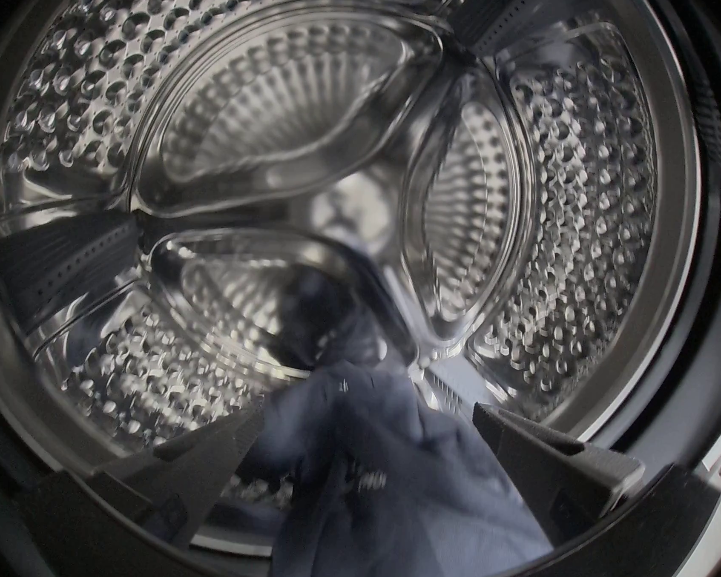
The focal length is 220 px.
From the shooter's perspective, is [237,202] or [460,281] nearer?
[237,202]

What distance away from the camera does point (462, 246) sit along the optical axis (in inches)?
10.75

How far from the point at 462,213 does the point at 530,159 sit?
0.357ft

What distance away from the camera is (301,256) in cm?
22.4

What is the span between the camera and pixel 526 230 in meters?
0.239

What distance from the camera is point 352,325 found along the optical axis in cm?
26.9

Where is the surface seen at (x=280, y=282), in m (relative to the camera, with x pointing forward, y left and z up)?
(0.224, 0.084, 0.007)

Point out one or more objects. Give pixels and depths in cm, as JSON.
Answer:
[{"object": "drum", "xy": [297, 139], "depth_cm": 17.2}]

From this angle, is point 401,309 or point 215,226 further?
point 401,309

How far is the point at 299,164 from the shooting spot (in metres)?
0.182

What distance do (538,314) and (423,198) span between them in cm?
19.4

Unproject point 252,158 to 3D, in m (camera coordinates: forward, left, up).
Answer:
(0.174, 0.099, 0.120)

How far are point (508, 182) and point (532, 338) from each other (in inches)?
7.82

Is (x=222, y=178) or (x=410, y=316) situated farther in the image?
(x=410, y=316)

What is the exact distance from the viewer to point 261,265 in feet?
0.743

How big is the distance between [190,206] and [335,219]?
0.497 feet

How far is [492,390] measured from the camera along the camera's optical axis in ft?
0.755

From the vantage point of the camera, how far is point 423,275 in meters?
0.256
